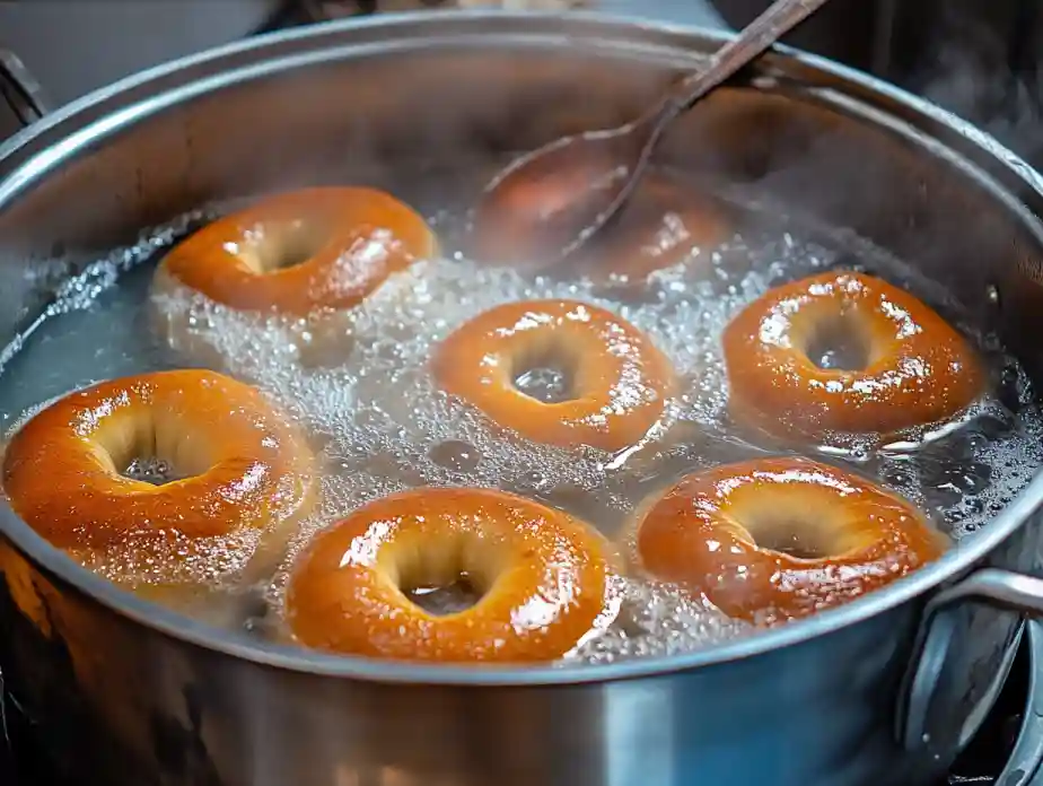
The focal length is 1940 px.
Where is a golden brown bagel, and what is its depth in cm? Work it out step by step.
Location: (443, 549)
Opposite edges: (289, 585), (612, 571)
Size in the image = sqrt((612 - 289)^2 + (585 - 571)^2) = 323 px
True size ≈ 10.2 cm
Depth = focal length * true size / size in the image = 1940 * 10.2 / 323 = 61.3 cm
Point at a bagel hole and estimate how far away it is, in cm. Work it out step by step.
Location: (791, 538)
Opposite edges: (756, 529), (831, 550)
Size in the image = sqrt((831 - 756)^2 + (550 - 529)^2) = 78 px
True size ≈ 2.6 cm
Depth = focal length * true size / size in the image = 1940 * 2.6 / 78 = 64.7 cm
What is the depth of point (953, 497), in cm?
68.4
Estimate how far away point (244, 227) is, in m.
0.796
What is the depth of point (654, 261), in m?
0.792
